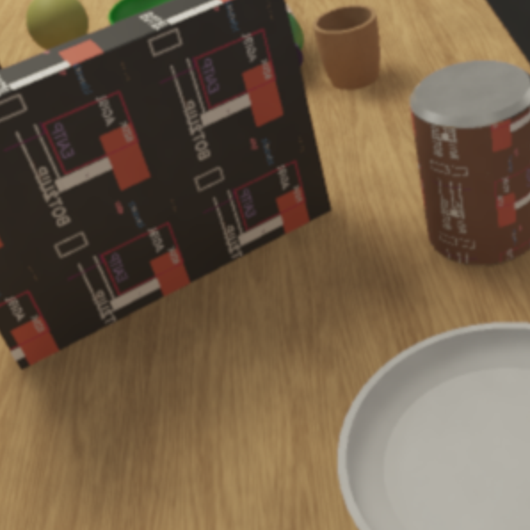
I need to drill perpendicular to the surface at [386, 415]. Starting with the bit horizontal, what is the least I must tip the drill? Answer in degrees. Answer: 64
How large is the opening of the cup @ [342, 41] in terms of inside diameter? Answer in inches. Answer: 1.9
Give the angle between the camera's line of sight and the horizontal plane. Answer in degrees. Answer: 38
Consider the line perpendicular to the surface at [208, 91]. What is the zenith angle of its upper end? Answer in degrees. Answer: 90
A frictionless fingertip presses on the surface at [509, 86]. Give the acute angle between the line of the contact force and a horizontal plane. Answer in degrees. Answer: 90
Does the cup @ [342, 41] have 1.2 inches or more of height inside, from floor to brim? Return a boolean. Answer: True
